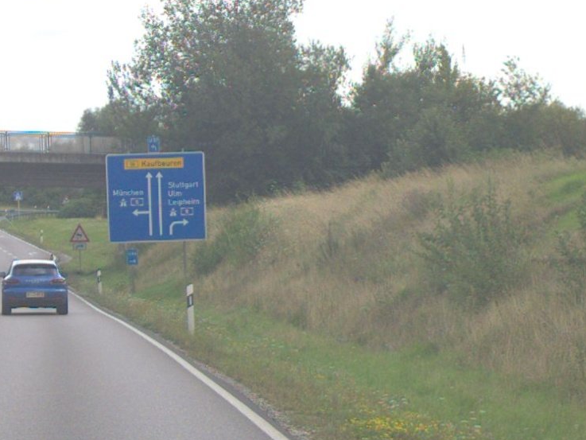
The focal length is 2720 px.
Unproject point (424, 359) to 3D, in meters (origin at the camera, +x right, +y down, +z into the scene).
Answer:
(1.95, 2.05, 40.53)

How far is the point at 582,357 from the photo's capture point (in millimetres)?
32522

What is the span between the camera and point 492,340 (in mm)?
39136

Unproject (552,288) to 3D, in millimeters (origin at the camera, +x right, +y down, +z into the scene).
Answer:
(4058, 1066, 43060)

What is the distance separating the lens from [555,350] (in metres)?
35.9

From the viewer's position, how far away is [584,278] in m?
37.7

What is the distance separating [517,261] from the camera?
43.2 meters

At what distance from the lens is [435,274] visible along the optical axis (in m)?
55.1

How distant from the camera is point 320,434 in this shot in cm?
2454

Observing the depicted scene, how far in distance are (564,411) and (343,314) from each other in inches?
1177

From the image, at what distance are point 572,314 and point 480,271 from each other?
14019mm

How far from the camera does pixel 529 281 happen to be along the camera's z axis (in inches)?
1701

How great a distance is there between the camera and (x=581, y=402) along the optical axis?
30070 mm

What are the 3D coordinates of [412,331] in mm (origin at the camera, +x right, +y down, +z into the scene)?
(2126, 1979, 48726)
